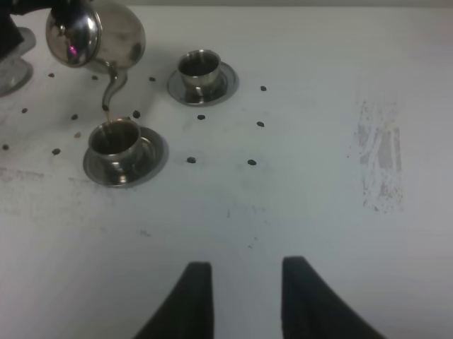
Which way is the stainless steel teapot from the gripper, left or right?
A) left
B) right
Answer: A) left
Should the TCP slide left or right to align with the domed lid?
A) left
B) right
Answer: A) left
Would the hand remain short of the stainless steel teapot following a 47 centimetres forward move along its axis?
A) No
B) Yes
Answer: A) No
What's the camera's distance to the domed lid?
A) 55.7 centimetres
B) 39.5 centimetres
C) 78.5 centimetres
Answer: B) 39.5 centimetres
